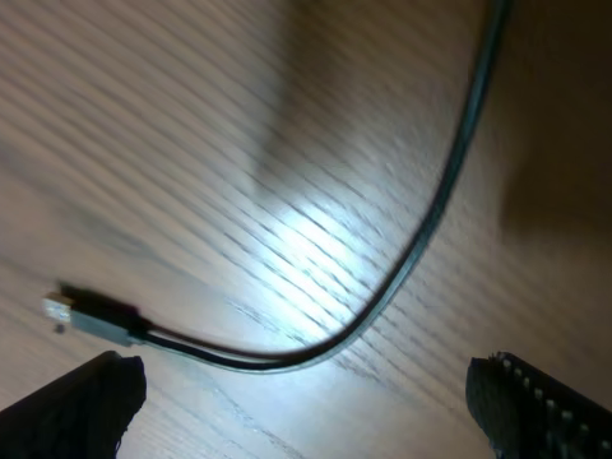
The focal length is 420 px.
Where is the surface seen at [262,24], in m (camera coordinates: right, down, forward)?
(-0.013, -0.059, 0.118)

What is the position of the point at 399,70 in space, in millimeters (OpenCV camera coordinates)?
(26, -44, 115)

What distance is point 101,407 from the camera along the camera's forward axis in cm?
8.5

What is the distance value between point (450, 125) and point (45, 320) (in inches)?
7.59

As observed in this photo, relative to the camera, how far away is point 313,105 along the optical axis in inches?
4.90

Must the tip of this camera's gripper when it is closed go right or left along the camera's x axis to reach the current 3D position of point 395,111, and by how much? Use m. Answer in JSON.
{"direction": "right", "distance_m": 0.027}

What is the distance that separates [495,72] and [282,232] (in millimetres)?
81

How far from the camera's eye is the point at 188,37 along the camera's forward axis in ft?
0.408

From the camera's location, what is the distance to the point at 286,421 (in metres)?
0.185

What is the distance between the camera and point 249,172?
0.454ft

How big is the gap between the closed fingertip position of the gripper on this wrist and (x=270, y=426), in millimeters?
110

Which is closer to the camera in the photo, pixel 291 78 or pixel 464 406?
pixel 291 78

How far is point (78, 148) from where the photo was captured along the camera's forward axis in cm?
14.9

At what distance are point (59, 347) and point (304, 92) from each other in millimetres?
170

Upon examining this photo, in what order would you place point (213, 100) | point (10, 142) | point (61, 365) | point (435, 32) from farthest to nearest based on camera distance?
point (61, 365) → point (10, 142) → point (213, 100) → point (435, 32)

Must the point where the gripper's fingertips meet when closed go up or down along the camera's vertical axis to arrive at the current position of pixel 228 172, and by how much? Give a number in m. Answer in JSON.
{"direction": "up", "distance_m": 0.053}

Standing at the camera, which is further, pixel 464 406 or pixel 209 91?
pixel 464 406

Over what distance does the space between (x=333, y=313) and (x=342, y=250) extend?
0.027 metres

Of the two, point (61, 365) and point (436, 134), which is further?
point (61, 365)

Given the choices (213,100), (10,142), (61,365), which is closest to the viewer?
(213,100)

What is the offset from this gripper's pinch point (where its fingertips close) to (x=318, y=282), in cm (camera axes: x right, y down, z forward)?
(0.5, -1.5, 5.5)

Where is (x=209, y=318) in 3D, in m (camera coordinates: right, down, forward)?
(-0.039, 0.036, 0.169)

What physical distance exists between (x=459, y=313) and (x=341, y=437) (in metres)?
0.083

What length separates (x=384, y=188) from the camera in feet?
0.428

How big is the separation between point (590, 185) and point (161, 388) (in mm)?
189

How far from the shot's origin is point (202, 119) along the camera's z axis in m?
0.134

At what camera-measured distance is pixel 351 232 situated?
0.457 feet
